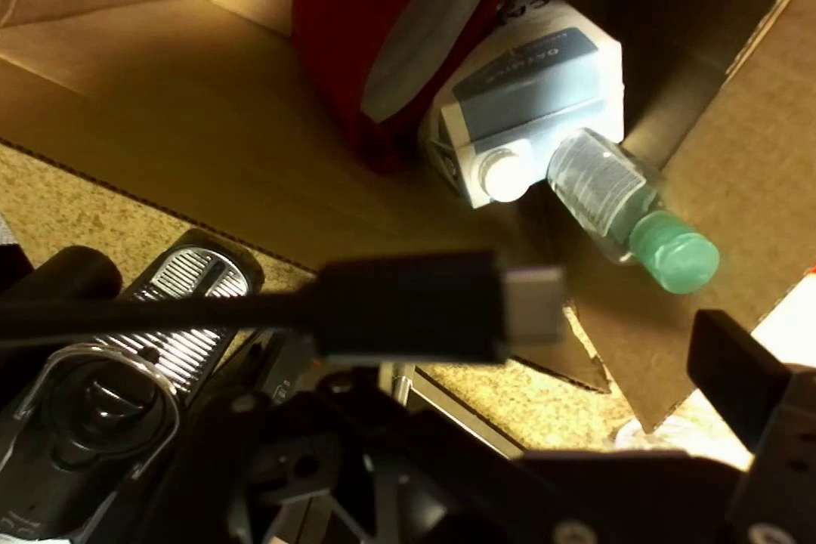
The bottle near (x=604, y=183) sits 24 cm from the camera.
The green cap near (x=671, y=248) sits 20 cm from the camera.
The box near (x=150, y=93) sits 26 cm from the camera.
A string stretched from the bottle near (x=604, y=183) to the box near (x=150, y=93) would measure 21 cm.
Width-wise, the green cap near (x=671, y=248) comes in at 2 cm.
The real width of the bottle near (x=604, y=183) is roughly 3 cm.
